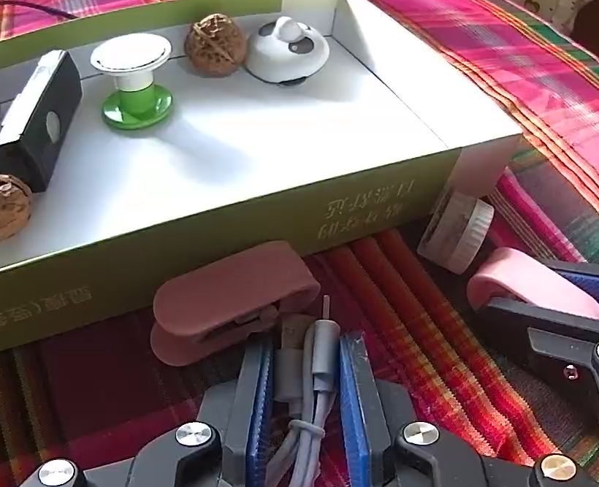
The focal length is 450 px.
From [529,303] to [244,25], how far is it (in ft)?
0.635

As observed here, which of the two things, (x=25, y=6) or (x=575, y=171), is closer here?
(x=575, y=171)

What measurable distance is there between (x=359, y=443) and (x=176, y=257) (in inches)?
2.69

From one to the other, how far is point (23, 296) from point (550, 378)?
148mm

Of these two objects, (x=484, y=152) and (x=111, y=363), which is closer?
(x=111, y=363)

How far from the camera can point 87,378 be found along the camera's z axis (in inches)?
4.58

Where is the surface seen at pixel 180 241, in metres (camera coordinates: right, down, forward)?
(-0.031, 0.000, 0.114)

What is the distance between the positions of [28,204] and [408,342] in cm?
13.5

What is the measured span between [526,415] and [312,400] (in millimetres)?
71

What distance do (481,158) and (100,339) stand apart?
142 millimetres

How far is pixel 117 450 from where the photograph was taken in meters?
0.105

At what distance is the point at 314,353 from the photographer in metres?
0.114

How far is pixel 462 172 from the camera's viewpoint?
15.2 centimetres

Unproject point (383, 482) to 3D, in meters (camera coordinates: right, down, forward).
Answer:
(0.015, 0.043, 0.071)

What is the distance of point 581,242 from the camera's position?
174 mm

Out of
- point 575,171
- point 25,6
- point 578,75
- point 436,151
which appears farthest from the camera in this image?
point 578,75

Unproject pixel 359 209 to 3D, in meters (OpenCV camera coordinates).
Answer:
(0.019, -0.011, 0.140)

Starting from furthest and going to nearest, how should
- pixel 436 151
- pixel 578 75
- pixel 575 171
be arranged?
pixel 578 75 > pixel 575 171 > pixel 436 151

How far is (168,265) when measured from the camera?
0.389ft

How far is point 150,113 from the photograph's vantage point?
18.2 centimetres

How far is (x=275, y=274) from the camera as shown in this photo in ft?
0.407

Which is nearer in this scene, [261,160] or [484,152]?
[484,152]

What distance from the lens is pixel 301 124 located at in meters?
0.194
